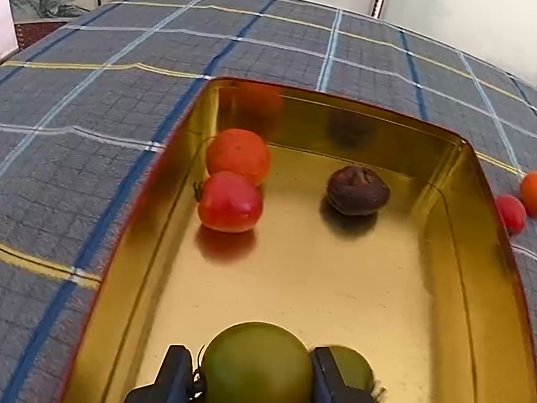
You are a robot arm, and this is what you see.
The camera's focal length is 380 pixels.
The red fruit at (x=230, y=203) lies at roughly 185 millimetres from the camera.
The camera is separated from the gold tin tray by 196 millimetres.
The distance from the camera to the dark brown fruit at (x=356, y=192) is 208 millimetres.
